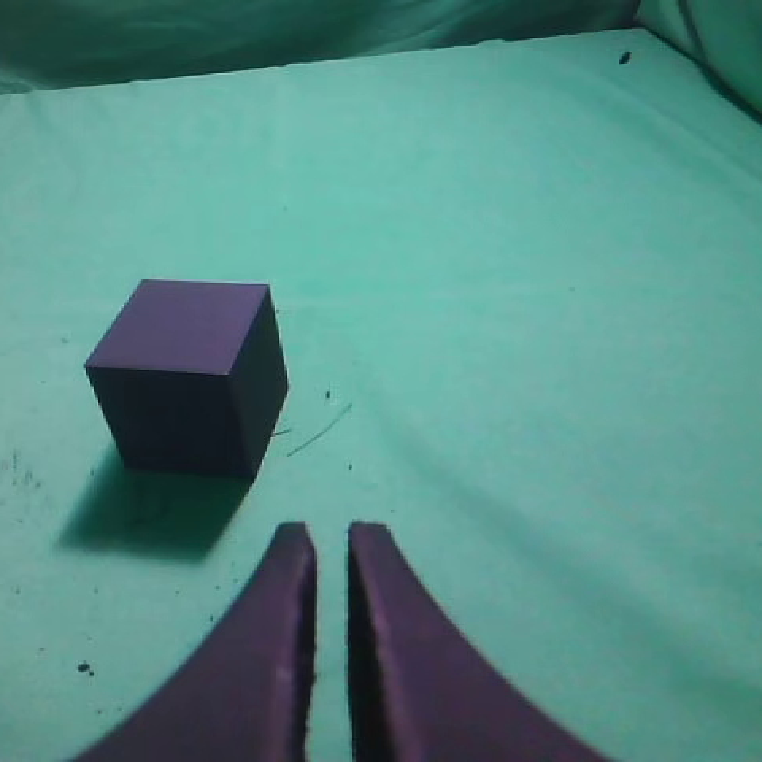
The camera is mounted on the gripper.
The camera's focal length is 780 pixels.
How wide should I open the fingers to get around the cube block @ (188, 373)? 8.4 centimetres, roughly.
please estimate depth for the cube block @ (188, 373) Approximately 27.7 centimetres.
